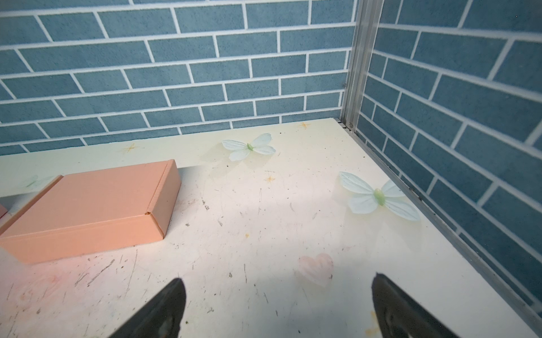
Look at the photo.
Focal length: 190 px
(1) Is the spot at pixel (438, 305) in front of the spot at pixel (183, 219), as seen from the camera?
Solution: Yes.
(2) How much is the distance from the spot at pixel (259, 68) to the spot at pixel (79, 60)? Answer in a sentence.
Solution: I get 34.0 centimeters.
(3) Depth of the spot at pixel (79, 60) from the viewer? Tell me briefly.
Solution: 36.0 centimeters or so.
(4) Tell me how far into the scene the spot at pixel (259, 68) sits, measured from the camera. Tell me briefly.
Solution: 41.8 centimeters or so.
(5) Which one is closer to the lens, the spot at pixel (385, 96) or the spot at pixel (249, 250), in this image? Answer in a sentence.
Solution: The spot at pixel (249, 250) is the nearer one.
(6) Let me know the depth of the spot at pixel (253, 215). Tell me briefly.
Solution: 25.4 centimeters, roughly.
